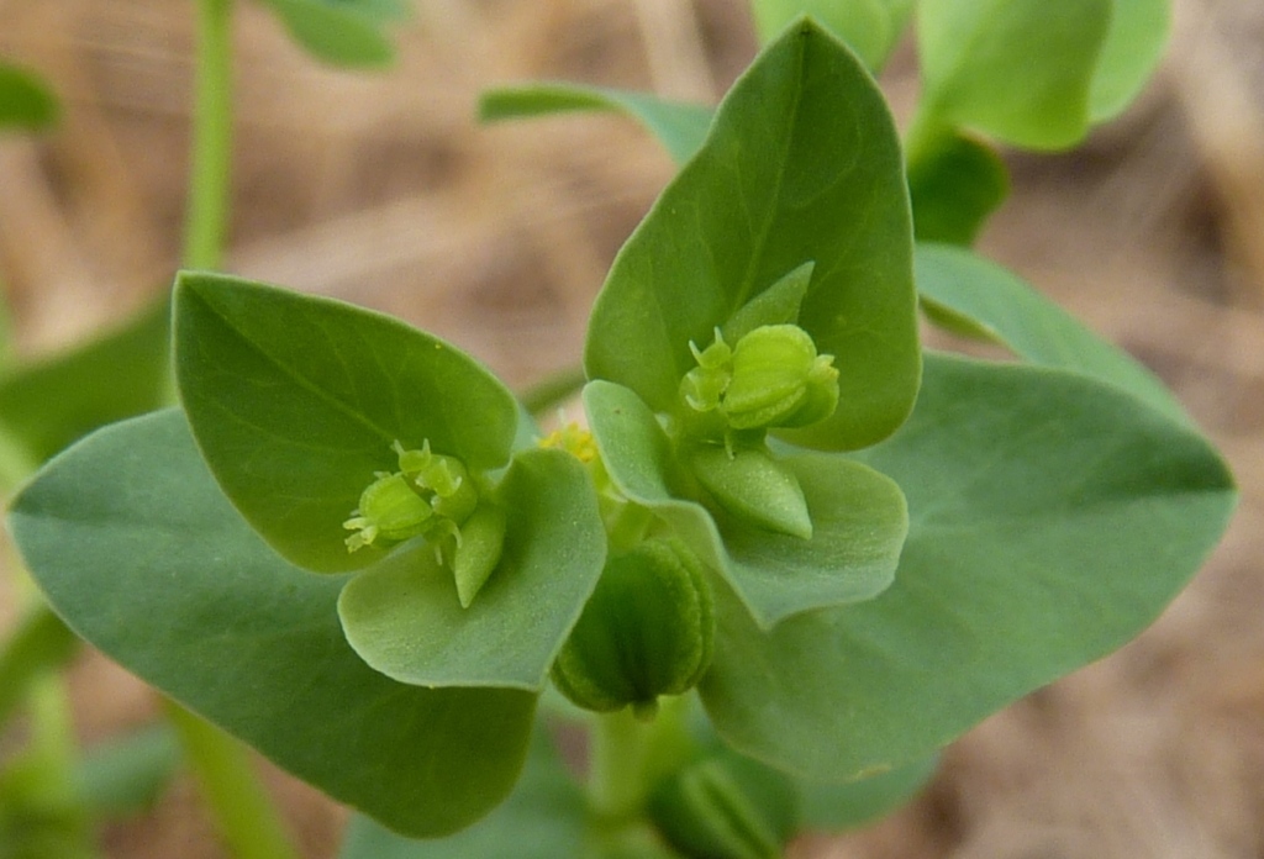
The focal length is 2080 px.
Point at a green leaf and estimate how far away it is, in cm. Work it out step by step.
Pixel: (980, 573)
Edges: (744, 751), (1180, 425)
Apparent size = sqrt((1180 - 744)^2 + (751 - 425)^2) = 544 px
True size: about 1.2 cm
Distance = focal length * true size / apparent size = 2080 * 1.2 / 544 = 4.6 cm
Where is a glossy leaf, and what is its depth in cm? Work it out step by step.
Pixel: (253, 632)
Edges: (37, 477), (488, 810)
Apparent size = sqrt((488 - 37)^2 + (810 - 477)^2) = 561 px
True size: about 1.2 cm
Distance = focal length * true size / apparent size = 2080 * 1.2 / 561 = 4.4 cm
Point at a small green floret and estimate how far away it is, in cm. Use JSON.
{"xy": [432, 516], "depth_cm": 4.4}
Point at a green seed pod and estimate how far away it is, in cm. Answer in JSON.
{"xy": [640, 632], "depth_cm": 4.4}
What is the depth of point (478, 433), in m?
0.04
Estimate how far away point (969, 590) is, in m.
0.05
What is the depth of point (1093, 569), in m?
0.05
